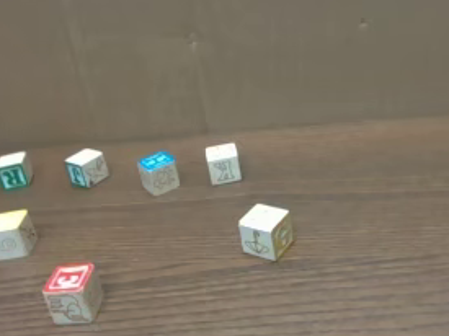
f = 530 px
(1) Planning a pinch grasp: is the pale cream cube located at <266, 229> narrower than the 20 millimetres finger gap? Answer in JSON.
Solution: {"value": false}
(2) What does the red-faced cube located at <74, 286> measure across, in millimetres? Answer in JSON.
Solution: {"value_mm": 39}
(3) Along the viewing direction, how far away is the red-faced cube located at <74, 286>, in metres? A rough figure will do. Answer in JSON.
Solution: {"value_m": 0.37}
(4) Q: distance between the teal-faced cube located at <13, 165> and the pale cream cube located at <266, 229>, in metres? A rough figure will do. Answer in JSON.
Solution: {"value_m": 0.33}
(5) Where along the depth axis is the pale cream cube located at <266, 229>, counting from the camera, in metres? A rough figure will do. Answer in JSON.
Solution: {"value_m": 0.40}
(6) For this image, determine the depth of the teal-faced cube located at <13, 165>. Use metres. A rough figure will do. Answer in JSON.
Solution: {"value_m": 0.58}
